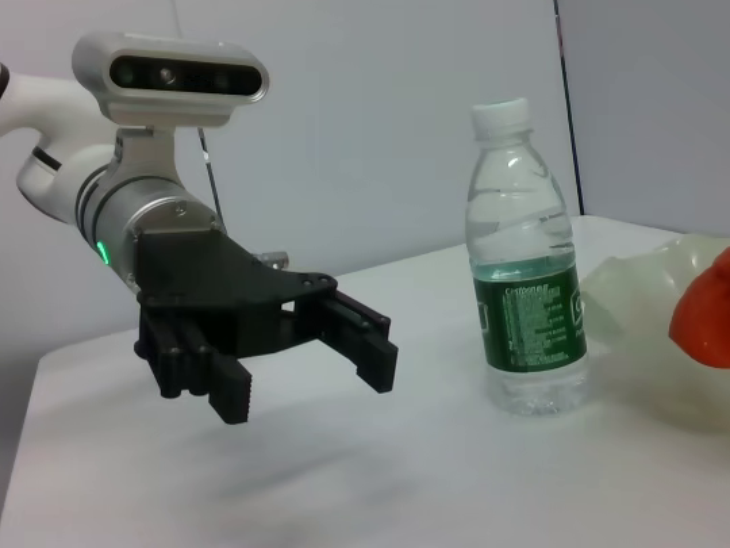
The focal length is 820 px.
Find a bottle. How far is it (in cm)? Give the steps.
Location: (519, 229)
Endpoints: (499, 103), (546, 412)
Size in pixels = sqrt((546 - 499)^2 + (412 - 103)^2) = 313 px
Real size ≈ 17.6 cm
Distance = focal length * real size / size in pixels = 820 * 17.6 / 313 = 46.1 cm
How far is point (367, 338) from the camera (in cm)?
34.0
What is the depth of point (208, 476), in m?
0.465
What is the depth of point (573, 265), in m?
0.463
